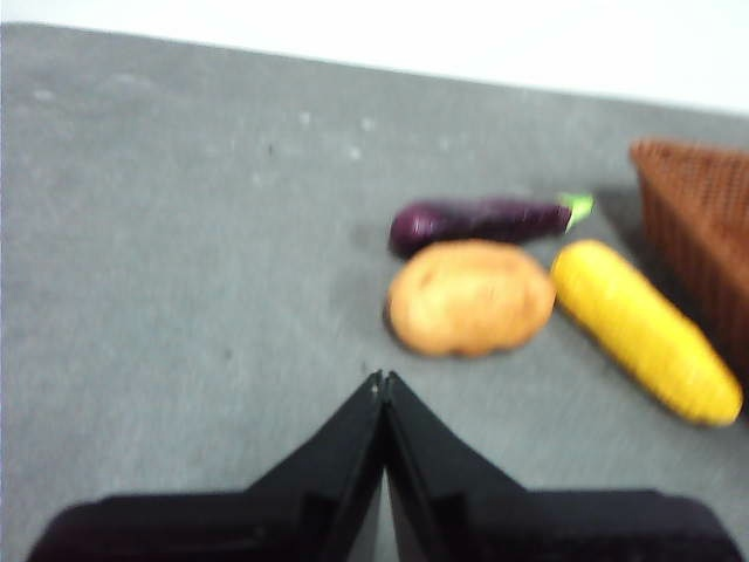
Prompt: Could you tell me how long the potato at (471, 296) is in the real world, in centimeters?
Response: About 9.2cm.

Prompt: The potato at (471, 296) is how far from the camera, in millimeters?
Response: About 273mm.

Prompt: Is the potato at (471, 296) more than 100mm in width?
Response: Nope.

